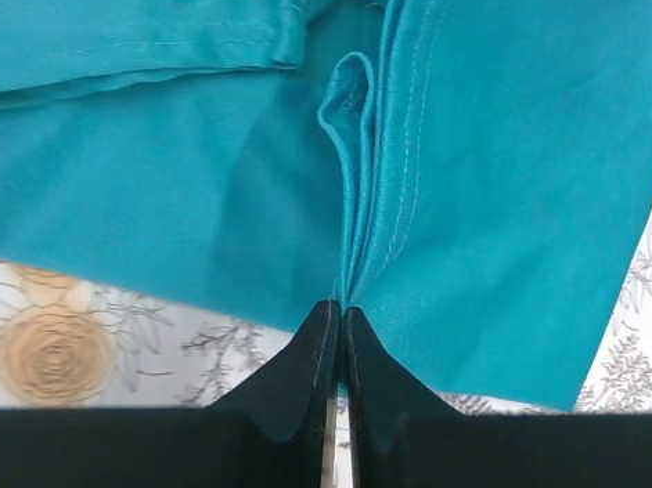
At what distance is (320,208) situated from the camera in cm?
21.2

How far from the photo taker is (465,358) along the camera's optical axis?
23.1 cm

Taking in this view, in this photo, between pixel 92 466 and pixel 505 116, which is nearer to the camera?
pixel 92 466

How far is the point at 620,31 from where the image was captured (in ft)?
0.739

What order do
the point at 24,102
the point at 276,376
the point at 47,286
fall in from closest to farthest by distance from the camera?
the point at 276,376 < the point at 24,102 < the point at 47,286

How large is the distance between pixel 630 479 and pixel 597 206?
0.236 m

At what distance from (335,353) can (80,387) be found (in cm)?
13.7

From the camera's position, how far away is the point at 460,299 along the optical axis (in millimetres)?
222

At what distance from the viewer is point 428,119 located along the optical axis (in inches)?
7.88

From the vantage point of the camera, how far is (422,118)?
19.9cm

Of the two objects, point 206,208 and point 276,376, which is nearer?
point 276,376

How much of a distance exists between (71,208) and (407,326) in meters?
0.133

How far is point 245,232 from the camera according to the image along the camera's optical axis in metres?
0.209

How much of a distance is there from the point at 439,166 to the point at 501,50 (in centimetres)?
5.2

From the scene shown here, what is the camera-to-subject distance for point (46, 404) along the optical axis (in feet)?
0.674

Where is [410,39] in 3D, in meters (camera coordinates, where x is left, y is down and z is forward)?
(-0.028, -0.067, 0.176)

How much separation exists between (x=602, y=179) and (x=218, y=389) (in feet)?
0.622

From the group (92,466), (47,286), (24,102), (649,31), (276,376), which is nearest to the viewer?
(92,466)

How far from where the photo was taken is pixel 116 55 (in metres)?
0.178

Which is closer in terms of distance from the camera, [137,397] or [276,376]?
[276,376]

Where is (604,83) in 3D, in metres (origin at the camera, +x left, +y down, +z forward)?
(-0.119, -0.069, 0.228)

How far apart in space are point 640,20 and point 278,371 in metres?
0.229

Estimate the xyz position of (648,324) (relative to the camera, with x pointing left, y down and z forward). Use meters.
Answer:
(-0.169, 0.042, 0.276)
